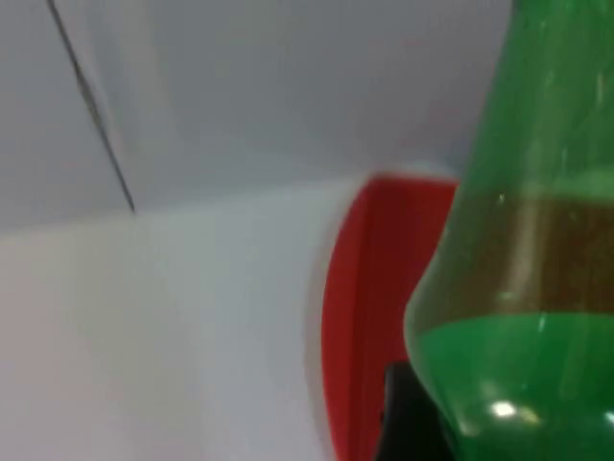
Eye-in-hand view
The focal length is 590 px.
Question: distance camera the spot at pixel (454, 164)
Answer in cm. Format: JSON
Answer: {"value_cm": 53.4}

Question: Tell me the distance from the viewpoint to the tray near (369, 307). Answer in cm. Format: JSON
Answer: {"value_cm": 46.8}

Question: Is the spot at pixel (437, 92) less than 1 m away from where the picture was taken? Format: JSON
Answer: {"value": true}

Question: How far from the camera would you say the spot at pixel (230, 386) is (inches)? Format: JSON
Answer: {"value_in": 17.2}

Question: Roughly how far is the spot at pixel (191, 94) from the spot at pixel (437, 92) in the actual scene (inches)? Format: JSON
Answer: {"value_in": 7.2}

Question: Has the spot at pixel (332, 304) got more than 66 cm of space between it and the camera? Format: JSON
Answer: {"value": false}

